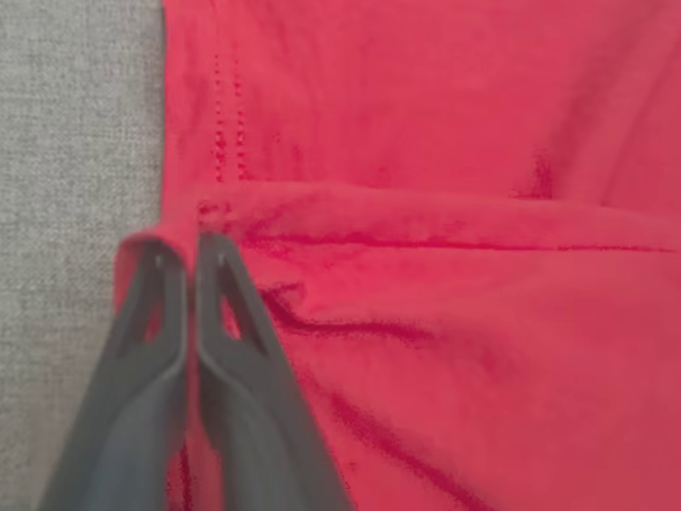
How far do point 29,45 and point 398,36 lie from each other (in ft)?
0.310

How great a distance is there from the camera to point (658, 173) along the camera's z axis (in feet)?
0.625

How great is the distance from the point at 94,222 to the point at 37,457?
0.151 feet

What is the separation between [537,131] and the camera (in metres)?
0.185

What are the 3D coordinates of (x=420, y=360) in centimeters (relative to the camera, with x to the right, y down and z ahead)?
(1.5, 2.1, 14.1)

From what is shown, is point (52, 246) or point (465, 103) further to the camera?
point (465, 103)

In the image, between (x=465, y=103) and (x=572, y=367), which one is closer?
(x=572, y=367)

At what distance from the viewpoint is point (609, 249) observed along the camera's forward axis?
170 mm

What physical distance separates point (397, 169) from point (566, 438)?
0.218 ft

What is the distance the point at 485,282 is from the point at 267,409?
0.298 feet

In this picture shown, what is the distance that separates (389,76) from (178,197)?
0.068 metres

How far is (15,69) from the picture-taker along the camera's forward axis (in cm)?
13.5

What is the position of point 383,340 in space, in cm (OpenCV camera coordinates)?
(0.8, 1.7, 14.0)

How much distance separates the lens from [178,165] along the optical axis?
138 mm

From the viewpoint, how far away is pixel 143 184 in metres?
0.136

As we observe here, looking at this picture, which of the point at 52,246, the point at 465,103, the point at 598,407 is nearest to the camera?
the point at 52,246

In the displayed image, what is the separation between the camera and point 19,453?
0.109 meters

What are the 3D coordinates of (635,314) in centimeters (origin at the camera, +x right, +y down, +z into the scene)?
(6.4, 1.3, 16.3)

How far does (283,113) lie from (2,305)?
74 millimetres

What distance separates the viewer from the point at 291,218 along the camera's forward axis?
14.0 centimetres

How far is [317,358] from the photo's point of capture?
0.438 feet

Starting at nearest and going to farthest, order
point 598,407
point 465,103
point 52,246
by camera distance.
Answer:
point 52,246
point 598,407
point 465,103
